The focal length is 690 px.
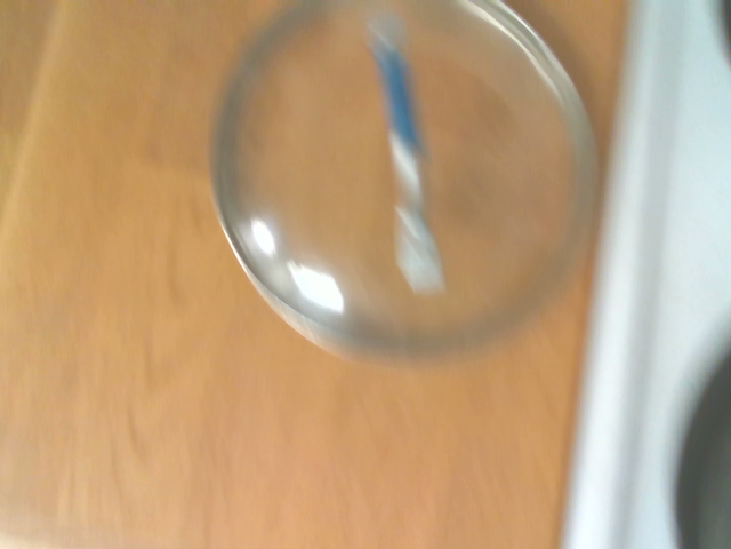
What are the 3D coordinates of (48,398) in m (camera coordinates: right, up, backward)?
(-0.135, -0.052, -0.298)

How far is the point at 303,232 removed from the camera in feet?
1.000

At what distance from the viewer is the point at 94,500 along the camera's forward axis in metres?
0.293

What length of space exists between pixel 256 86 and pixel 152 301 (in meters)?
0.106

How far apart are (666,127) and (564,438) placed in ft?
0.471

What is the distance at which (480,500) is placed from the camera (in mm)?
295

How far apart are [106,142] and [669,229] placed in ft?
0.818

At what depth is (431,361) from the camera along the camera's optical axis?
300 millimetres

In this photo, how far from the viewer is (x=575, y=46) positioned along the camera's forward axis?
31.7cm

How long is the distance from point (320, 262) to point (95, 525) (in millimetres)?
144

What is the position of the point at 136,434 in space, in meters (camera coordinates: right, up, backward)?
(-0.097, -0.067, -0.296)

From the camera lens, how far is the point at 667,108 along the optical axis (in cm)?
31.0

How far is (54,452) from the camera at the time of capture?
29.5 centimetres

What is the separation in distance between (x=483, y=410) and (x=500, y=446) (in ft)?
0.055

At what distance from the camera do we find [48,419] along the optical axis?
29.7cm

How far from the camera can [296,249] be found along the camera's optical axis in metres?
0.304

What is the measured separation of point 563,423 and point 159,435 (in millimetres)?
173

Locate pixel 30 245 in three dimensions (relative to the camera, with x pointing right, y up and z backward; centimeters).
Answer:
(-14.6, 1.3, -30.4)
